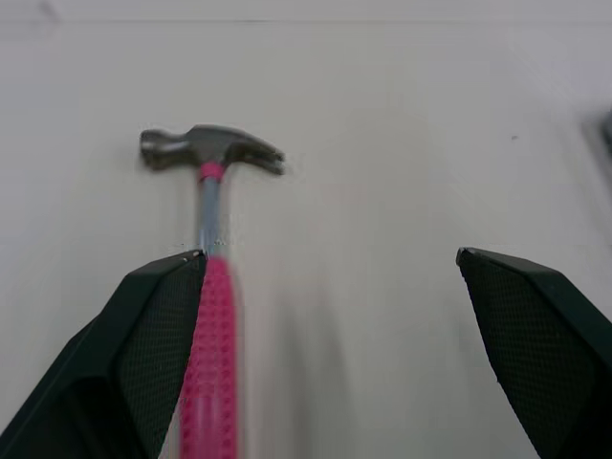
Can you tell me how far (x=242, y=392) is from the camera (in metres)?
0.15

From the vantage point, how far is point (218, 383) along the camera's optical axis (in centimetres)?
14.6

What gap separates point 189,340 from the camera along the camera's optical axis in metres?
0.09

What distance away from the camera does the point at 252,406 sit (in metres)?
0.15

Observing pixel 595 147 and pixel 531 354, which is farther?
pixel 595 147

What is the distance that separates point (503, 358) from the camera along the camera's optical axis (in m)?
0.08

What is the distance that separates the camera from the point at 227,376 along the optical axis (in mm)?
148

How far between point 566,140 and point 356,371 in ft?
0.61

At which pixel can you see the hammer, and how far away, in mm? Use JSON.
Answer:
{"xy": [215, 316], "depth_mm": 158}

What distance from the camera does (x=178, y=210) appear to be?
0.634ft

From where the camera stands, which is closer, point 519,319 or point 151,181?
point 519,319

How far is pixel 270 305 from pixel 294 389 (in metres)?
0.04

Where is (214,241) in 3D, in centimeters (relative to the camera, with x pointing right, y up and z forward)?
(-4.6, -0.6, 18.5)

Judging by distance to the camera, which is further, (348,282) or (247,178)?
(247,178)

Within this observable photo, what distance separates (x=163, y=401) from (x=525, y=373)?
7.1cm

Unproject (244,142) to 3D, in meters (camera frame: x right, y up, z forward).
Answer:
(-0.034, 0.046, 0.201)

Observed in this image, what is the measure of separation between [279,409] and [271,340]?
0.091ft

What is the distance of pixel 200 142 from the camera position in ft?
0.65
